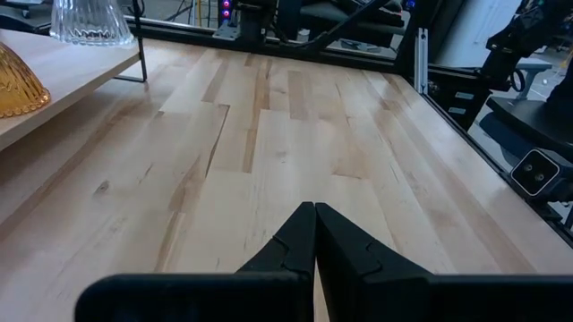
I want the one farther from the camera, the spot at pixel (222, 97) or the spot at pixel (49, 176).
The spot at pixel (222, 97)
Measured from the camera, is the spot at pixel (189, 66) farther than the spot at pixel (223, 159)? Write 1 for yes and 0 for no.
1
The spot at pixel (77, 94) or the spot at pixel (299, 111): which one is nearer the camera?
The spot at pixel (77, 94)
Work out how far the spot at pixel (57, 62) is from the camera's viewpoint. [millimeters]
285 mm
I want to know how far the spot at pixel (222, 97) is from the spot at pixel (49, 176). [millimeters]
214 mm
